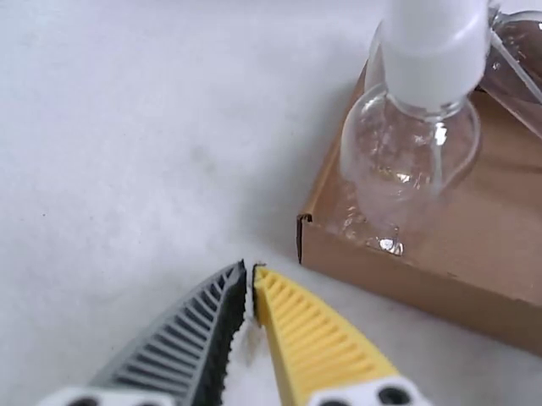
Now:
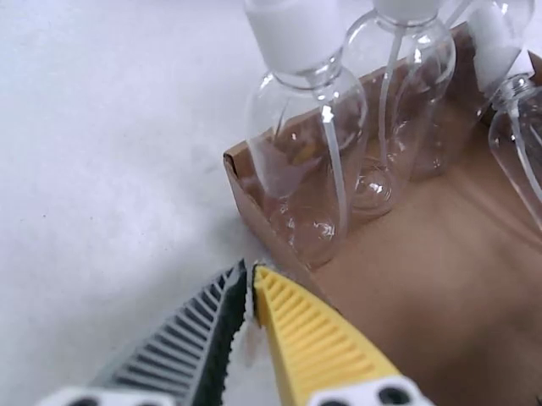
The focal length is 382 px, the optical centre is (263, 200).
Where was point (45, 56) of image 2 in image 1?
[44, 55]
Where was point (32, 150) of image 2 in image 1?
[31, 149]
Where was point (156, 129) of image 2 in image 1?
[156, 130]
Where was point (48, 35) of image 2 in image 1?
[48, 35]
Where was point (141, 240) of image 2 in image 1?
[141, 239]
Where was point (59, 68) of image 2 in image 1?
[59, 67]
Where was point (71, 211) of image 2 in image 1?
[71, 210]
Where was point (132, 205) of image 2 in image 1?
[132, 205]
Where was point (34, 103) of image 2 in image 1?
[33, 102]
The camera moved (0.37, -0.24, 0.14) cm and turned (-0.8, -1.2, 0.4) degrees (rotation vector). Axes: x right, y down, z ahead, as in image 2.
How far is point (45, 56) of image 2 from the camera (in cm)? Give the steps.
Same point in image 1: (44, 55)
Lens distortion: small
With the camera's turn undone = (44, 55) rotated by (0.8, 1.2, -0.4) degrees = (52, 52)
Shift in x = 52 - 45 = 7 px, too small to triangulate
Depth: about 22.6 cm
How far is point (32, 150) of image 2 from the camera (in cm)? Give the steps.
Same point in image 1: (31, 149)
Lens distortion: small
With the camera's turn undone = (31, 149) rotated by (0.8, 1.2, -0.4) degrees = (41, 146)
Shift in x = 41 - 32 = 9 px, too small to triangulate
Depth: about 19.8 cm
